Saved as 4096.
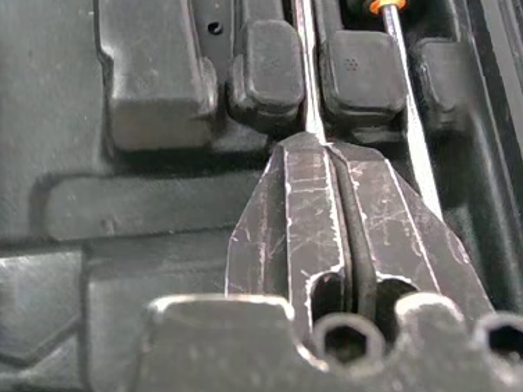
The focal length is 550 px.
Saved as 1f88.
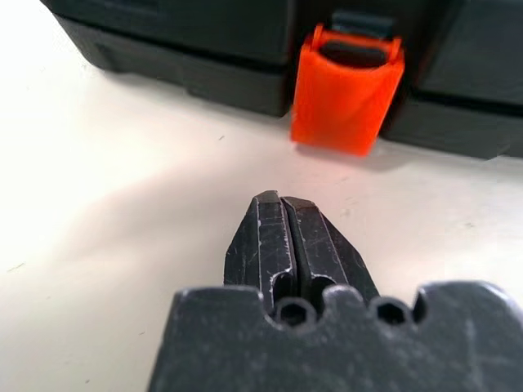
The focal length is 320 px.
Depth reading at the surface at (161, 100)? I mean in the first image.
The depth is 0.111 metres.
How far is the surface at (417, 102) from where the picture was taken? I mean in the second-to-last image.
Looks like 0.125 metres.
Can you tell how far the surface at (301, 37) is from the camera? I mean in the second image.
Its depth is about 0.091 metres.
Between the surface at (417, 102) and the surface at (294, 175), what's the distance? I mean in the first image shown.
Looks like 0.055 metres.
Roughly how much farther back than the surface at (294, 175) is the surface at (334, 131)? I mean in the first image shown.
I'd say 0.039 metres.
